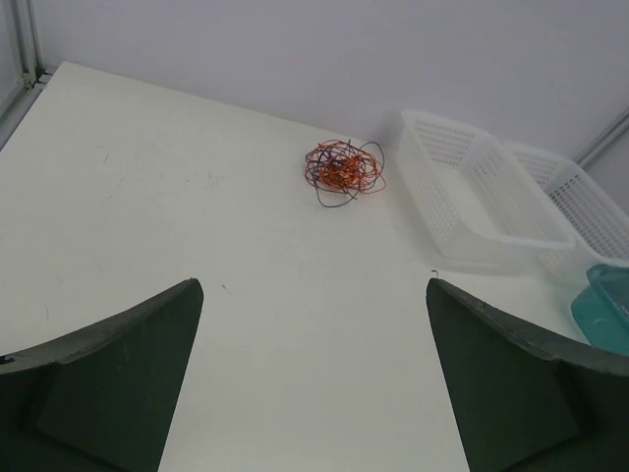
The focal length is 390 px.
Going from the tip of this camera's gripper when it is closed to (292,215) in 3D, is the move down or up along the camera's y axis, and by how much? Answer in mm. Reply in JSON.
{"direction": "up", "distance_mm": 69}

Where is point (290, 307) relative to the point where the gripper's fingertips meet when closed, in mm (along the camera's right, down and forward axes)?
(-20, 61, 358)

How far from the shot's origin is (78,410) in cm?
7.5

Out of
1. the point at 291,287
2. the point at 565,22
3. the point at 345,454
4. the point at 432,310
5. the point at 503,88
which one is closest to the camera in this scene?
the point at 432,310

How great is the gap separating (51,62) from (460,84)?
2.653 feet

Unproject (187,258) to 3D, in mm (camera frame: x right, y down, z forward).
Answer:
(-156, 13, 505)

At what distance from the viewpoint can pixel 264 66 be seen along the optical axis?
0.748 meters

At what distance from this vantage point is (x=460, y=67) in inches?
30.21

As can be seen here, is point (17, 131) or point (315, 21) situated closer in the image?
point (17, 131)

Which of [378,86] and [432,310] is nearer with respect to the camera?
[432,310]

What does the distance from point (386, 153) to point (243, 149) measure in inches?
13.58

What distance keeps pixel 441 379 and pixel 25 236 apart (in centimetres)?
55.0

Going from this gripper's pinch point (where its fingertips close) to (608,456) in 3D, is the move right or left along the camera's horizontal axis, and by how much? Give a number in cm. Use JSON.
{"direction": "right", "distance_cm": 5.0}

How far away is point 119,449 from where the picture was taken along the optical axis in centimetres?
9.0

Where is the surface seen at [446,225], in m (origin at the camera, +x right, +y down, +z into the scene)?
(0.243, -0.039, 0.661)

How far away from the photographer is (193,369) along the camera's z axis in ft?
1.359

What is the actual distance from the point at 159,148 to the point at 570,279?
827mm

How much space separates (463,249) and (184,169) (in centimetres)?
48.0

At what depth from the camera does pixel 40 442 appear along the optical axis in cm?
6.7

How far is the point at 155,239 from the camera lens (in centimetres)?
50.7

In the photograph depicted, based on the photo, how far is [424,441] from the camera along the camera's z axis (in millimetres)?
450

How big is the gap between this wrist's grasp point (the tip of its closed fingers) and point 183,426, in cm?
29.9

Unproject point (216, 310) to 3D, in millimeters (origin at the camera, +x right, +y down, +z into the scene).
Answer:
(-109, 75, 469)

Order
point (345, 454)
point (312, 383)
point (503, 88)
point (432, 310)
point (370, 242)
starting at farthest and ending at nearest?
point (503, 88) > point (370, 242) > point (312, 383) > point (345, 454) > point (432, 310)

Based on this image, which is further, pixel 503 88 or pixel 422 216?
pixel 503 88

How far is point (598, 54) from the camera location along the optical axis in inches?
29.84

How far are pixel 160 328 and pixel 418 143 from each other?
73.0 cm
